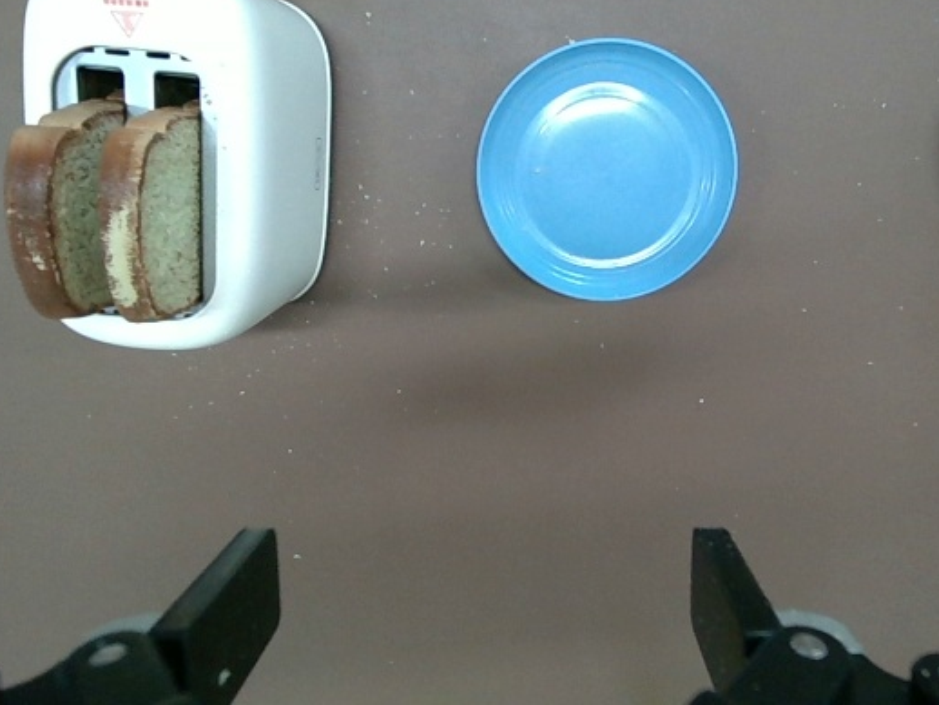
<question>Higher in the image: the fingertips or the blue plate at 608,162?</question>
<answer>the blue plate at 608,162</answer>
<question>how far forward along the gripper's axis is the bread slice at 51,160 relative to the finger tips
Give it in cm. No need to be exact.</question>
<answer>17</answer>
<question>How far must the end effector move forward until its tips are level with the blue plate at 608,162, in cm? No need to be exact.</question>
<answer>40</answer>
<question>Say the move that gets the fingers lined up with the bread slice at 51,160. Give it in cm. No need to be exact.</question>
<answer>21 left and 10 up</answer>
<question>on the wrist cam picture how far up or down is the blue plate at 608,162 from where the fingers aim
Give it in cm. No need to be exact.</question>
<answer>12 up</answer>
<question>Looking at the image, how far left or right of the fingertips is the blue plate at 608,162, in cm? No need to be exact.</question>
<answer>7 right</answer>
